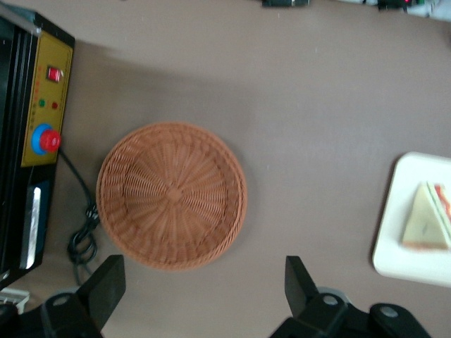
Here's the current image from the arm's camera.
1. Should the end effector go left or right so it's aligned with the basket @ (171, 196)?
Left
2. What is the projected distance from the fingertips to the basket along the approach direction?
401 millimeters
